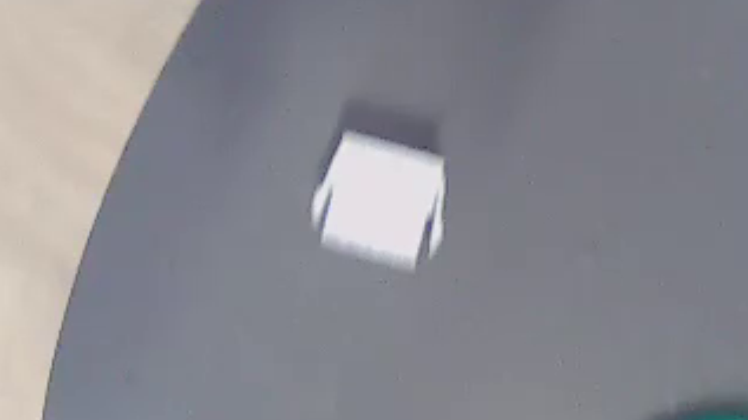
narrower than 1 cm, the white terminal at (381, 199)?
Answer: No
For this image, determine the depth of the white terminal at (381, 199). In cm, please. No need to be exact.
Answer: The depth is 16 cm.
